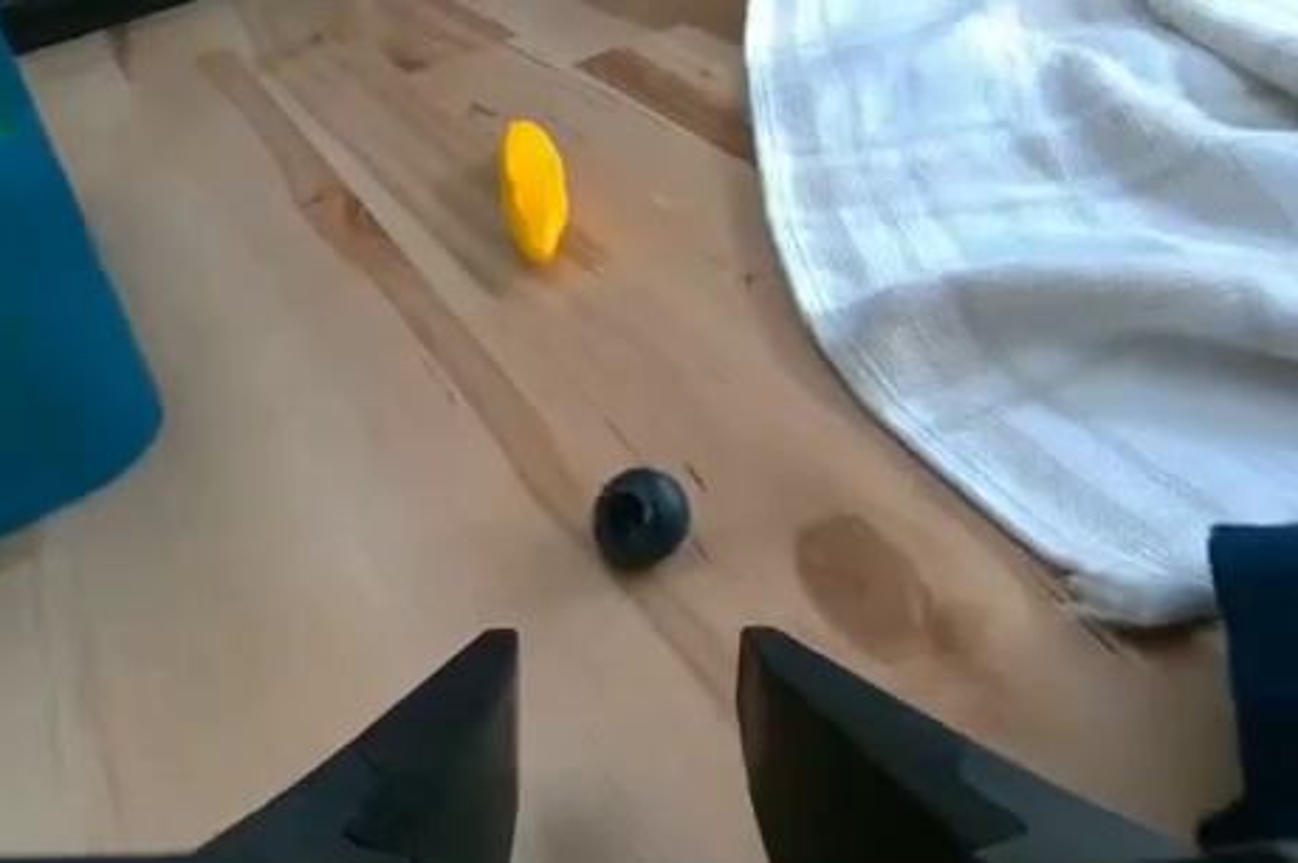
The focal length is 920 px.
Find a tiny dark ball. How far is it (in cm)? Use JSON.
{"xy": [644, 517], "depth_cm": 14.0}
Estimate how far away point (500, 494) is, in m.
0.164
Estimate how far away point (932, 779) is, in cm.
6.7
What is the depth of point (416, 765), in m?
0.069
